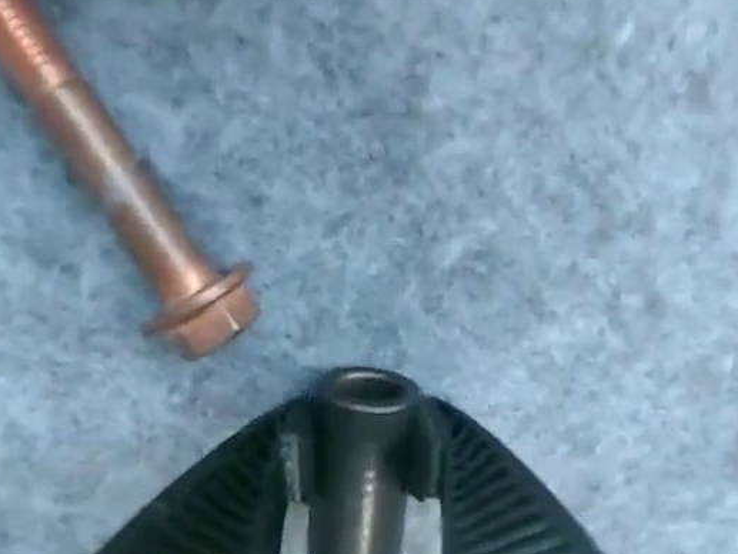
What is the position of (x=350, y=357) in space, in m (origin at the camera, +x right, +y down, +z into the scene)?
(-0.003, 0.014, 0.115)

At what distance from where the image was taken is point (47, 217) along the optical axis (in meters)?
0.106

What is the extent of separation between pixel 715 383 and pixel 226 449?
0.289ft

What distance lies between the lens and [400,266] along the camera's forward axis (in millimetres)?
109

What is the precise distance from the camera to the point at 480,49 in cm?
9.8

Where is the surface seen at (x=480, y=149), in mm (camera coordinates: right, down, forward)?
(18, -20, 103)

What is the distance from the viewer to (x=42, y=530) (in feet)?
0.408

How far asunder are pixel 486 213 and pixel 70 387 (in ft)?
0.255

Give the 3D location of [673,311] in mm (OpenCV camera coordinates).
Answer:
(54, 6, 113)

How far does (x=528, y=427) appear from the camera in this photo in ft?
0.395

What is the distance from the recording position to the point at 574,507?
126mm

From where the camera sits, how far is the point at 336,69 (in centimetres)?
9.9

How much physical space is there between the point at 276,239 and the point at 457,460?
0.046m

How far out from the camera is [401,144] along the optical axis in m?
0.103

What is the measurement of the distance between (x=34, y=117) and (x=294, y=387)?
2.34 inches

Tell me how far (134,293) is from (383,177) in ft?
0.150

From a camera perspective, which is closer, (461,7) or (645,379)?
(461,7)

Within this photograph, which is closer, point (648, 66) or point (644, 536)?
point (648, 66)

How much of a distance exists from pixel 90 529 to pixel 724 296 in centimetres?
12.4

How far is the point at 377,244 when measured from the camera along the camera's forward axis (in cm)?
10.8
